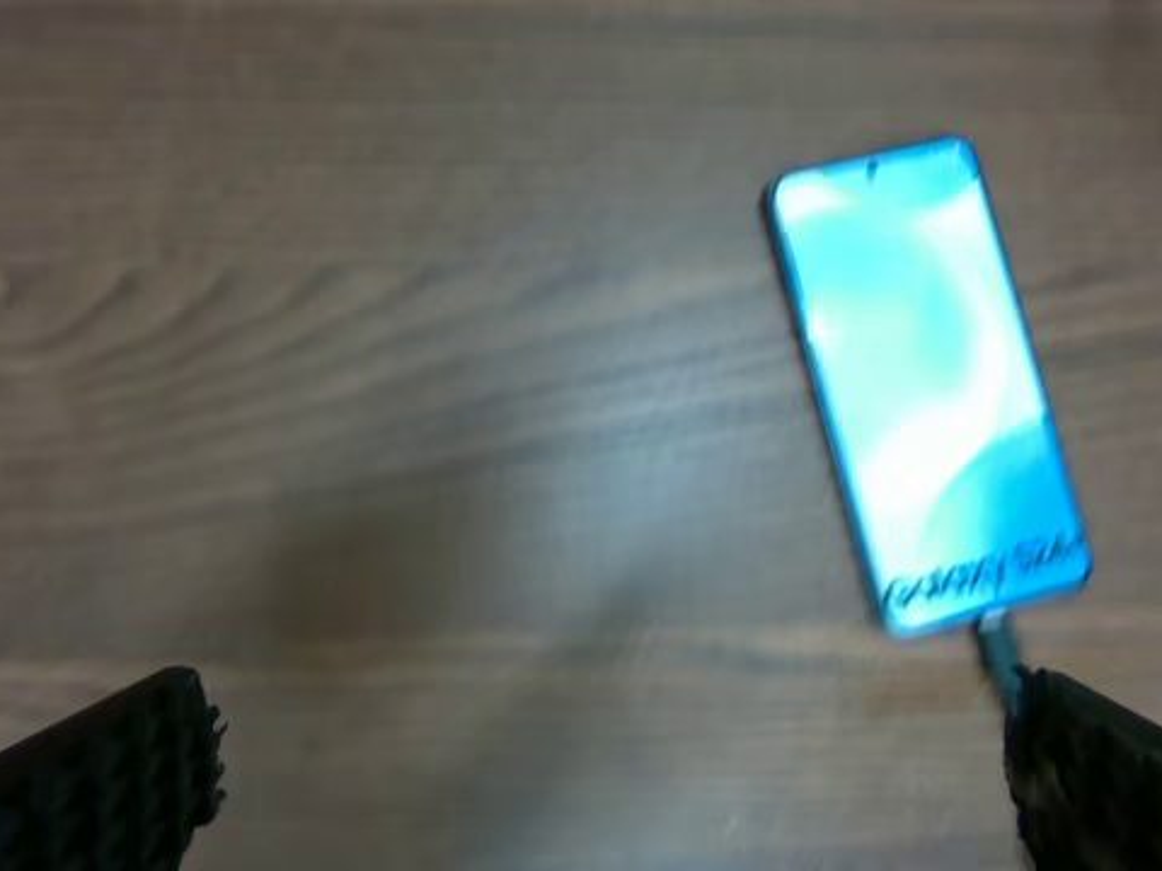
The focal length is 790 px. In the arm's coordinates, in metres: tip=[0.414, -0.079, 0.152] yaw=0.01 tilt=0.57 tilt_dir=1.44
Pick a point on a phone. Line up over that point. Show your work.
Phone: pixel (933, 397)
Spot straight below the gripper: (541, 596)
Offset right in the picture: about 0.128 m
Offset up in the picture: about 0.066 m
Picture right, in the arm's axes = (cos(yaw), sin(yaw)) = (cos(0.01), sin(0.01)) = (1.000, 0.010)
Picture up, in the arm's axes = (-sin(yaw), cos(yaw)) = (-0.010, 1.000)
Move = offset right * picture right + offset up * picture up = 0.128 * (1.000, 0.010) + 0.066 * (-0.010, 1.000) = (0.127, 0.067) m
Target = tip + move = (0.414, -0.079) + (0.127, 0.067) = (0.541, -0.012) m
Length of the move = sqrt(0.127^2 + 0.067^2) = 0.144 m
Lined up before the move (within 0.02 m)? 0.144 >= 0.02, so no
